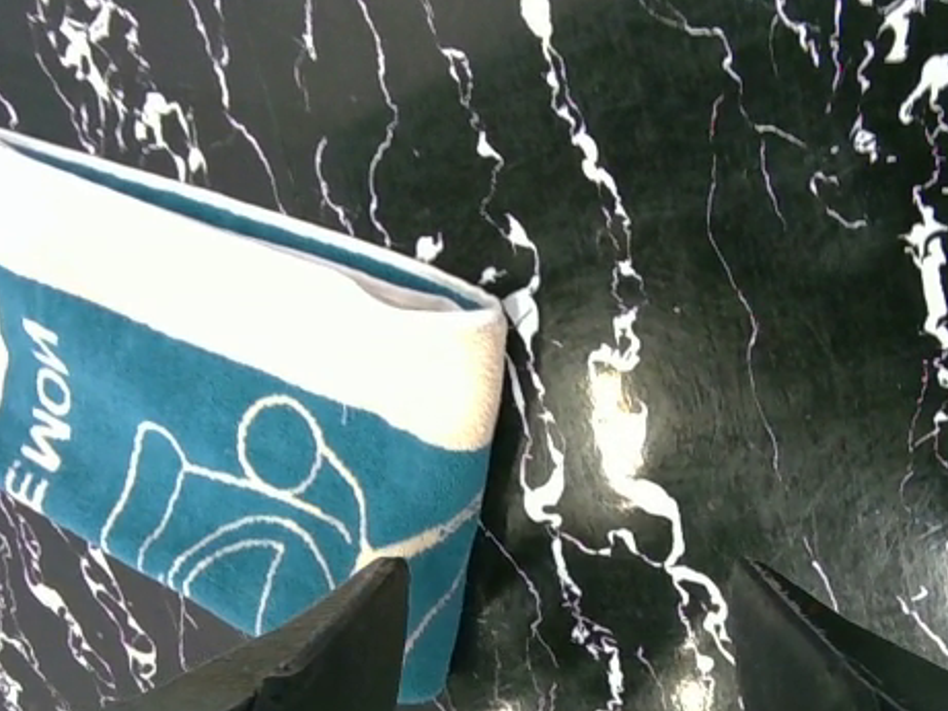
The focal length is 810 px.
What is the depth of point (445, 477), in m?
0.309
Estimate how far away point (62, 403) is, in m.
0.400
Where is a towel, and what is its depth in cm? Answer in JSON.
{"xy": [235, 393], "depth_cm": 35.2}
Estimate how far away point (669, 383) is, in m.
0.297
